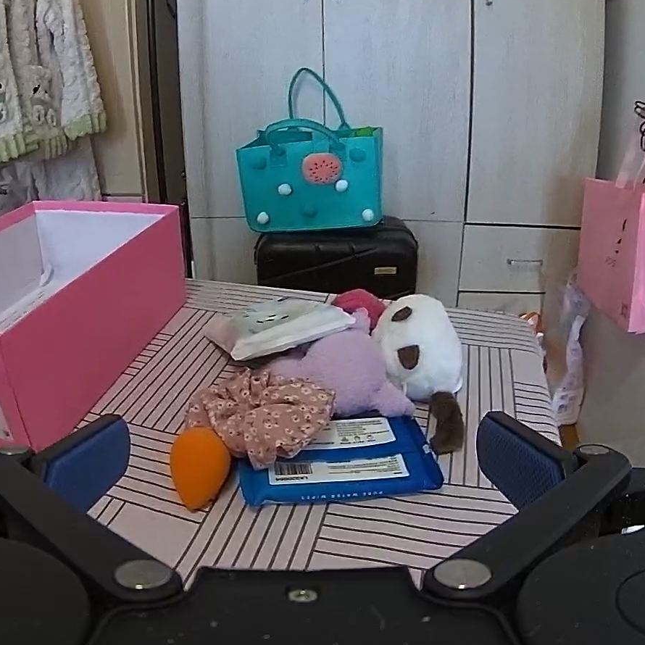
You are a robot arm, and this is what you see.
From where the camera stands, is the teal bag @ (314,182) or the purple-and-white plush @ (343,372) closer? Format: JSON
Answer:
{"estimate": "purple-and-white plush"}
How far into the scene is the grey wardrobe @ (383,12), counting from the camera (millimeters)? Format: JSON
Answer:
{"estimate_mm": 1105}
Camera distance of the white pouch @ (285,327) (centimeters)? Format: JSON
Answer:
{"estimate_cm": 41.3}
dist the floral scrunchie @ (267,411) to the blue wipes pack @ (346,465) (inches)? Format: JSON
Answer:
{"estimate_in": 2.5}
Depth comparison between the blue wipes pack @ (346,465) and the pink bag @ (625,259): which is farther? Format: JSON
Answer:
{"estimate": "pink bag"}
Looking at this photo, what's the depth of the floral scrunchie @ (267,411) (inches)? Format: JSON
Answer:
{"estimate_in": 13.5}
